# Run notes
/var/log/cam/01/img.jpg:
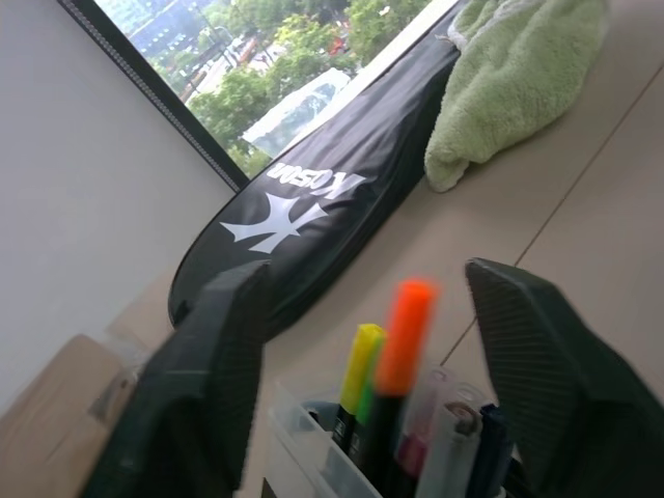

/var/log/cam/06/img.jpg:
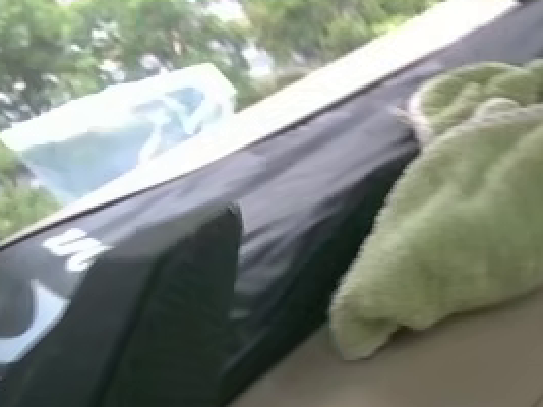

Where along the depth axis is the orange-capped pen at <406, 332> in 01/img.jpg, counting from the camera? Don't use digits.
thirteen centimetres
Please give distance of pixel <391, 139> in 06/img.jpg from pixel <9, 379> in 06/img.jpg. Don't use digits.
forty-eight centimetres
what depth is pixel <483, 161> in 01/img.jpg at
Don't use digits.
twenty-seven centimetres
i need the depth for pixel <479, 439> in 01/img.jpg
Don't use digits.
ten centimetres
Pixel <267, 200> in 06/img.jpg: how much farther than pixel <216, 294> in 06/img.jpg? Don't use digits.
forty-two centimetres
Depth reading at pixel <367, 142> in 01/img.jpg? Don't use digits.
thirty-one centimetres
